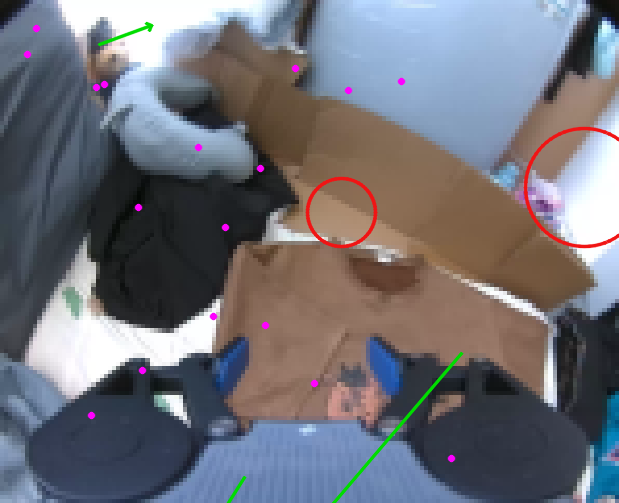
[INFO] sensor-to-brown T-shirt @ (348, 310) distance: 45 centimetres
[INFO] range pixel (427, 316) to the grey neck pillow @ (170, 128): 51 centimetres
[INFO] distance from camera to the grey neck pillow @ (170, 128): 32 centimetres
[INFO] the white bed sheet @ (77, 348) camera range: 30 centimetres
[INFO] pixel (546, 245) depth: 46 centimetres
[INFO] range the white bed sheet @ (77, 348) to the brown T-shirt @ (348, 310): 43 centimetres
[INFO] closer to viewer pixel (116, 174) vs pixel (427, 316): pixel (116, 174)
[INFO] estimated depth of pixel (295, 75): 45 centimetres
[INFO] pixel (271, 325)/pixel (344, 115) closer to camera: pixel (271, 325)
